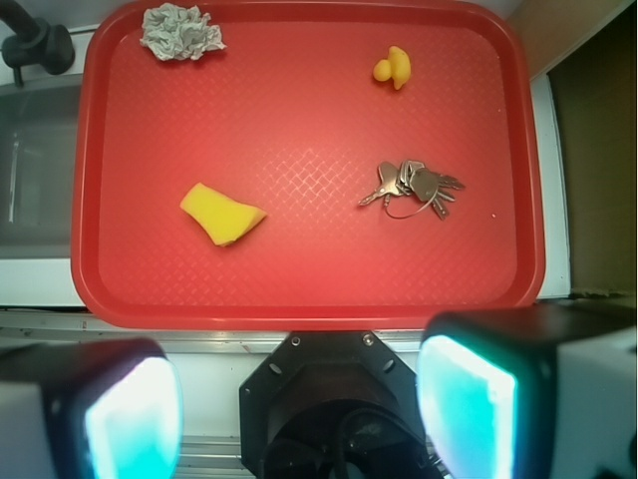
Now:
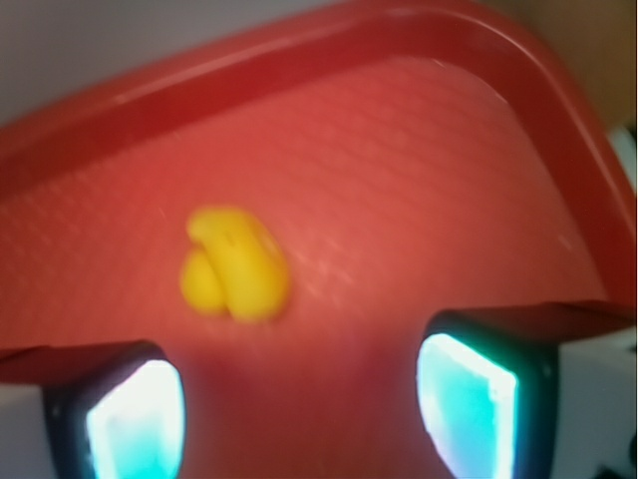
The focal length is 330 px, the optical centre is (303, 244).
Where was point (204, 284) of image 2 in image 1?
[387, 68]
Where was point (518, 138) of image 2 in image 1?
[502, 70]
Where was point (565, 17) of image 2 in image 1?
[532, 29]
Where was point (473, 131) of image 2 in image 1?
[487, 61]
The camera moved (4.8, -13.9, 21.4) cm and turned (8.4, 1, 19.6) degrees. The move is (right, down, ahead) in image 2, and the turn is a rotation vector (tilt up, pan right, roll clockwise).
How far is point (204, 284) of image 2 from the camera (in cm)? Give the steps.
Same point in image 1: (387, 68)
Lens distortion: small
With the camera's turn undone = (387, 68) rotated by (-8.4, -1, -19.6) degrees = (324, 110)
Disparity in y = 110 − 284 = -174 px
Pixels from centre = 110 − 244 = -134 px
Depth = (focal length × move down − pixels from centre × move ahead) / disparity = (330 × (-13.9) − (-134) × 21.4) / (-174) = (-4587 − (-2867.6)) / (-174) = -1719.4 / (-174) = 9.9 cm
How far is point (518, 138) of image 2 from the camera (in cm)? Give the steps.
Same point in image 1: (502, 70)
Lens distortion: too large to triangulate
Depth by eye ≈ 11.8 cm
